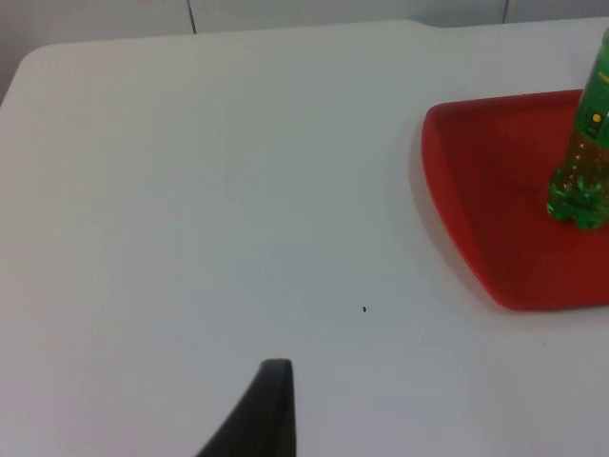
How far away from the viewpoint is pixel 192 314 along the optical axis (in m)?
0.471

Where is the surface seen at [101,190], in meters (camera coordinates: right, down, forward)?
(-0.200, -0.046, 0.567)

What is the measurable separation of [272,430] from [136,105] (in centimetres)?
62.3

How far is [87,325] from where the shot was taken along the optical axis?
0.468 m

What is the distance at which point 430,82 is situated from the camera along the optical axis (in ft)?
2.176

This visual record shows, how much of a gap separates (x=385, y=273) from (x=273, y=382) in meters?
0.392

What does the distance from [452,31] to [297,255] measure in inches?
15.64

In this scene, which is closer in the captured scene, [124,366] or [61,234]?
[124,366]

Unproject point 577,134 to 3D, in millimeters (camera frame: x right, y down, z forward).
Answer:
(209, -81, 459)

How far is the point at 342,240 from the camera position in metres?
0.515

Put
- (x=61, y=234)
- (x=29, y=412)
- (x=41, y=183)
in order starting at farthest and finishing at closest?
(x=41, y=183) → (x=61, y=234) → (x=29, y=412)

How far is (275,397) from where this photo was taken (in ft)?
0.323

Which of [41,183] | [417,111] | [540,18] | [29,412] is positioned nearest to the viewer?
[29,412]

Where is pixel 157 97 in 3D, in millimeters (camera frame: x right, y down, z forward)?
(-171, -160, 664)

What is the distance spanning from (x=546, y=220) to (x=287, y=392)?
1.542ft

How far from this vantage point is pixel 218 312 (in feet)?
1.546

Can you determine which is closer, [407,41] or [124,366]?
[124,366]

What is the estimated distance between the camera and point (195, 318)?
0.468 m

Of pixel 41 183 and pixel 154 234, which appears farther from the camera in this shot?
pixel 41 183

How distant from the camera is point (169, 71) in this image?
0.695 m

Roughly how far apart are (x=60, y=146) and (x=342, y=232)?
316mm

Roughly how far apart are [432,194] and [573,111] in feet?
0.687

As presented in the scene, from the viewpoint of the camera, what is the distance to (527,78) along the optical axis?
66.1cm
